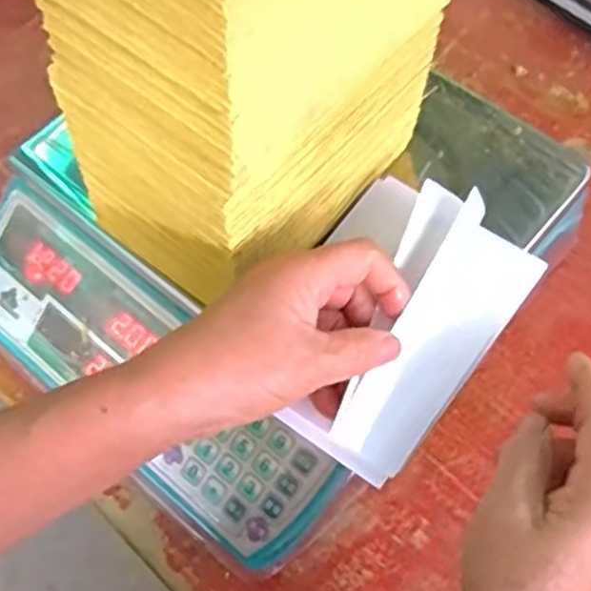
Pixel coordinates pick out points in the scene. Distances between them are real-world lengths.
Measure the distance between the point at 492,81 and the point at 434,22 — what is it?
25.1 centimetres

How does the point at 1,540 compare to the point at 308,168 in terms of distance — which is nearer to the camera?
the point at 1,540

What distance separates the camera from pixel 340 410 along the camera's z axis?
353mm

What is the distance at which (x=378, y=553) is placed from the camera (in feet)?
1.444

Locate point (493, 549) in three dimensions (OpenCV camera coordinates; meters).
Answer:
(0.085, 0.109, 0.291)

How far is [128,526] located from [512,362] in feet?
0.930

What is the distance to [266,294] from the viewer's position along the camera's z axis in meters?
0.325

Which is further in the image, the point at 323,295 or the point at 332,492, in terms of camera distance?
the point at 332,492

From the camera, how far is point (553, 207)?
429 mm

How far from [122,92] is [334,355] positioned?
151mm

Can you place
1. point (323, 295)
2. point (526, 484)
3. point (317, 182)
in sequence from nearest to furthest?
1. point (526, 484)
2. point (323, 295)
3. point (317, 182)

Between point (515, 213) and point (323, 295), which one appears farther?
point (515, 213)

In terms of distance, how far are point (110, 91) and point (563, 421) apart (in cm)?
26.7

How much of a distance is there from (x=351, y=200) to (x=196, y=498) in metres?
0.202

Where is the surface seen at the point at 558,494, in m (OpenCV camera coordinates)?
(0.115, 0.087, 0.298)

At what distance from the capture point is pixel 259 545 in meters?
0.411

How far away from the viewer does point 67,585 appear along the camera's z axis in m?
1.284

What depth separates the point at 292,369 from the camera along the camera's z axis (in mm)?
318

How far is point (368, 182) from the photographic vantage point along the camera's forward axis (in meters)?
0.438

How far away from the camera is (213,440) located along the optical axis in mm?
430

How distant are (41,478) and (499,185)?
0.994 feet

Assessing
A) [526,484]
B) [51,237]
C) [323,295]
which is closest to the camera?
[526,484]

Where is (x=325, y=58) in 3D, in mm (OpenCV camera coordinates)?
(14, -101, 324)
